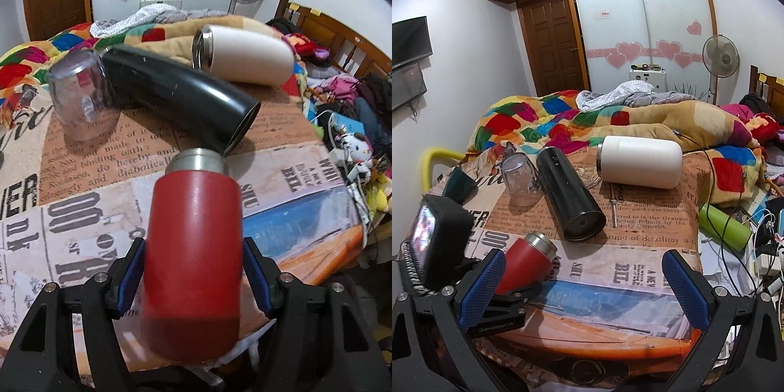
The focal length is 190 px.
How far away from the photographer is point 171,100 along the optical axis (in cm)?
14.4

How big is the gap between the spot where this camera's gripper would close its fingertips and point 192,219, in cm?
4.7

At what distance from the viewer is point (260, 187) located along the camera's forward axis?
0.172 m

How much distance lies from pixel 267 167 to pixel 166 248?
14.1cm

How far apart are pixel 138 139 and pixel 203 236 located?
13.4cm

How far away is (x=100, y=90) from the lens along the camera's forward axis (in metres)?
0.143

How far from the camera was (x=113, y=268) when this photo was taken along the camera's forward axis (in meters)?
0.082

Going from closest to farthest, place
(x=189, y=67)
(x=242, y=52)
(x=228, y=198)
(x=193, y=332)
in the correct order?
1. (x=193, y=332)
2. (x=228, y=198)
3. (x=189, y=67)
4. (x=242, y=52)

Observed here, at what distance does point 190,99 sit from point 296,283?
14.6 centimetres

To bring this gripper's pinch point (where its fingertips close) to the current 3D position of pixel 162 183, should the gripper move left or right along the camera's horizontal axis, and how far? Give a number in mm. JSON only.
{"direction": "left", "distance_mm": 18}

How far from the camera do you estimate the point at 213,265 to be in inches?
3.33

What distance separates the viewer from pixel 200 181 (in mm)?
96

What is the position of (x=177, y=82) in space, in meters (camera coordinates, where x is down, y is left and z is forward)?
(-0.098, 0.016, 0.138)

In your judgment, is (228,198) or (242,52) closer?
(228,198)

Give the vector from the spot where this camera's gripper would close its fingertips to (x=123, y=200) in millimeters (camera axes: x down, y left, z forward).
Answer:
(-30, 62, 21)

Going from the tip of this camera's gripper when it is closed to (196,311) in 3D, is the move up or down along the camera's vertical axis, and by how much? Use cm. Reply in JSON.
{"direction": "down", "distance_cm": 2.0}

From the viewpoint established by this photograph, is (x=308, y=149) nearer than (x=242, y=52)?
No

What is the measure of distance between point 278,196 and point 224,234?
0.105m

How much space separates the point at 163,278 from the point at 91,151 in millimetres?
149

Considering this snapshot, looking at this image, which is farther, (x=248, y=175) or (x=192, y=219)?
(x=248, y=175)

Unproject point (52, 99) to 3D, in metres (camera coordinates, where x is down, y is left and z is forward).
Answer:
(-0.095, 0.141, 0.122)

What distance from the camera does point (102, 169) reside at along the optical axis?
160 mm

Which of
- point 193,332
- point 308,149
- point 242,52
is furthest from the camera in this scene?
point 308,149

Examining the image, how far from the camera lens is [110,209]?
5.78 inches

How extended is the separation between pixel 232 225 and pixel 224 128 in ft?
0.255

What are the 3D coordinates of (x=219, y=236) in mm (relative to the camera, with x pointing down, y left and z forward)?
(20, -12, 90)

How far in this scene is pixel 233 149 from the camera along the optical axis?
0.609 ft
